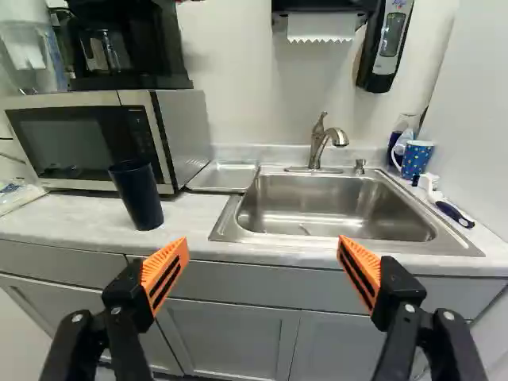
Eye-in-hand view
- If you listed the objects in the order a Hebrew reader scans a line, which comes first, the dark tumbler or the blue dotted mug?
- the blue dotted mug
- To fix the centring error on the dark tumbler, should the camera be rotated right or left?
- left
- If this photo were rotated 180 degrees, would the blue dotted mug end up right of centre?
- no
- Sorting objects by depth in ascending order, with depth measured from the camera, which comes first, the blue dotted mug or the dark tumbler?
- the dark tumbler
- If the only one of the dark tumbler and the blue dotted mug left unmoved is the one nearest the lens, is the blue dotted mug left unmoved?
- no
- Which side border of the image, left or right, has less space between it and the microwave at 71,135?
- left
